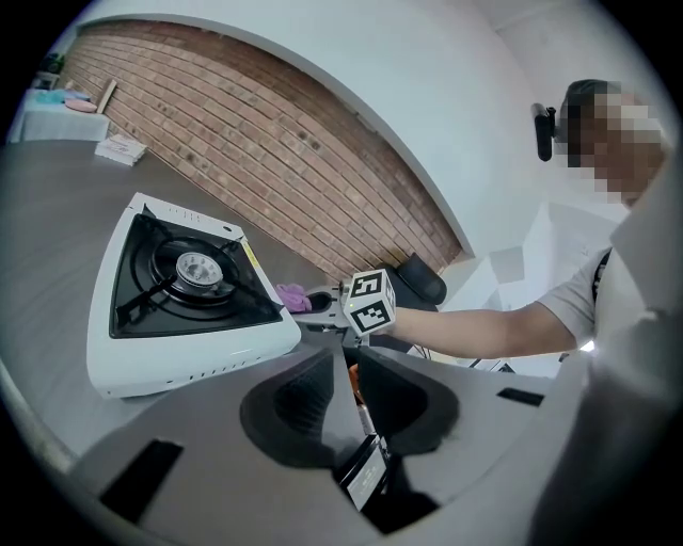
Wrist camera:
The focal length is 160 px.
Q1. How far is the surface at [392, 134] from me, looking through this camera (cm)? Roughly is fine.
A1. 53 centimetres

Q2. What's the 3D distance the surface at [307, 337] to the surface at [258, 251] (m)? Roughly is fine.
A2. 0.36 metres

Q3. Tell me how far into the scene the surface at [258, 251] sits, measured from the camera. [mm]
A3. 531 millimetres

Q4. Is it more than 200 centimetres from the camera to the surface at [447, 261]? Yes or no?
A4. No

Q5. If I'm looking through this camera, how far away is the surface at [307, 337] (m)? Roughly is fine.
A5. 0.36 metres

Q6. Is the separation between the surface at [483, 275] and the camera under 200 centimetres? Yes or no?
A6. Yes

